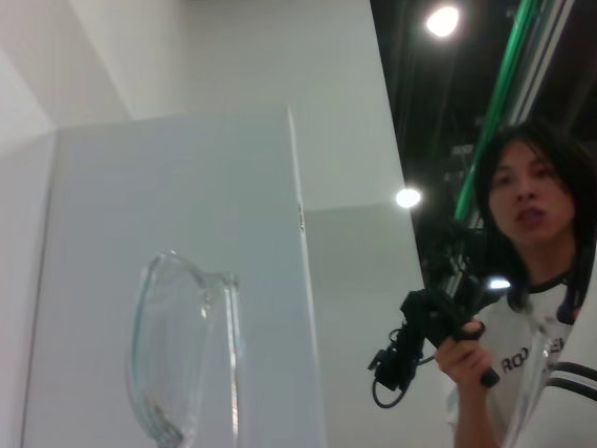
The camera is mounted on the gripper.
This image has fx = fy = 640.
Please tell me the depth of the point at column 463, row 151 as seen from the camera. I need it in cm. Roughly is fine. approximately 446 cm
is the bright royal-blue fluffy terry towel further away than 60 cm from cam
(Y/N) I can't tell, because I don't see any bright royal-blue fluffy terry towel.
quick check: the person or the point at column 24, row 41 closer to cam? the point at column 24, row 41
